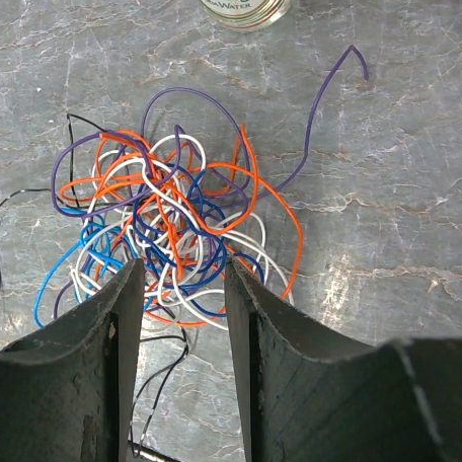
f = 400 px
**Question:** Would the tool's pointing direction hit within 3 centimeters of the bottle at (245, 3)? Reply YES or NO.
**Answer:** NO

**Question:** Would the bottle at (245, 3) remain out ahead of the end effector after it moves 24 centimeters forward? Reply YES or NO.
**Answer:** NO

